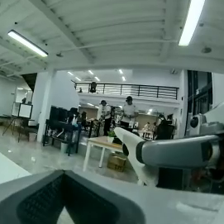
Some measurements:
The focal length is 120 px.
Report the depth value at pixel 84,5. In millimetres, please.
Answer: 1662 mm
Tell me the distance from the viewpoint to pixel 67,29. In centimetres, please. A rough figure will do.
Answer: 218 cm
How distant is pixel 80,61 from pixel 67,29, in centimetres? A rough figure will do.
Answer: 147 cm
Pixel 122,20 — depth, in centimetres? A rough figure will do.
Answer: 207 cm
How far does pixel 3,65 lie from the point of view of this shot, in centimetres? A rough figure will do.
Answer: 355 cm
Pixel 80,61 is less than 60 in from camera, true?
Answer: No
